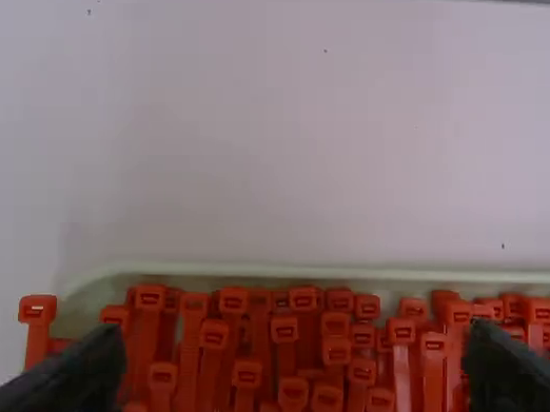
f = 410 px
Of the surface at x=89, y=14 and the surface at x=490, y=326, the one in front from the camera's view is the surface at x=490, y=326.
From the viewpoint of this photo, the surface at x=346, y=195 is 159 mm away.
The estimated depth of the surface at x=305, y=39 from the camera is 169 mm.
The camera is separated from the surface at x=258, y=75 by 166 mm.
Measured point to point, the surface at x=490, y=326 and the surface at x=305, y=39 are 131 mm apart.
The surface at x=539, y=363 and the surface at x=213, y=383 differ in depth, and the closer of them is the surface at x=539, y=363.
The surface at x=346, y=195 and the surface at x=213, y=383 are 81 mm apart.
